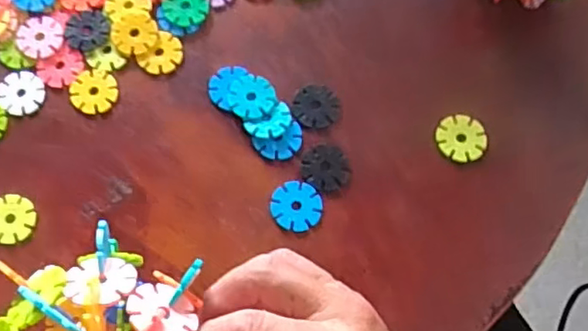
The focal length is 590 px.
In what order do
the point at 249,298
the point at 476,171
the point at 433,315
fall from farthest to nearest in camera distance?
the point at 476,171, the point at 433,315, the point at 249,298

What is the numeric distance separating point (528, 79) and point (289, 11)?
16.8cm

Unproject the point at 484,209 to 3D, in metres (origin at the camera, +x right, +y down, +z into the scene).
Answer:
(0.117, 0.028, 0.379)

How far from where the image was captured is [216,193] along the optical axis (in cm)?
37.5

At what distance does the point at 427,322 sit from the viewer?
0.35 m

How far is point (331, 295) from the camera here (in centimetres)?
26.3

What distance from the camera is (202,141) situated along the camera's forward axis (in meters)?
0.39

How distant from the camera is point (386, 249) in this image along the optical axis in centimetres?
36.0

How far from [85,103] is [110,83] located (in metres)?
0.02

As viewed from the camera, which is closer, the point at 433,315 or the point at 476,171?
the point at 433,315

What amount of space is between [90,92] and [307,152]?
15.2cm

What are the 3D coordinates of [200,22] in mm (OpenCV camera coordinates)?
(-66, -98, 411)

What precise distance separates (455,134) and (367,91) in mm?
63

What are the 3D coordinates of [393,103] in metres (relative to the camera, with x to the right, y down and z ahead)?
(0.065, -0.041, 0.404)

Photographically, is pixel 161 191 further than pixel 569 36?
No

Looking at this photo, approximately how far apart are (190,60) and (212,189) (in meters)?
0.09

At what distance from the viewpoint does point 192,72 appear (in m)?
0.40

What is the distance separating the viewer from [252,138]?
1.265ft

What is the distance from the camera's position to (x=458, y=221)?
1.219 feet

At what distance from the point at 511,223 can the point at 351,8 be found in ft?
0.59

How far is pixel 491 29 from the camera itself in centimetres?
42.9

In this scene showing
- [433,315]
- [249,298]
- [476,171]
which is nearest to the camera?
[249,298]

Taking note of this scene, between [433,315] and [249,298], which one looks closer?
[249,298]
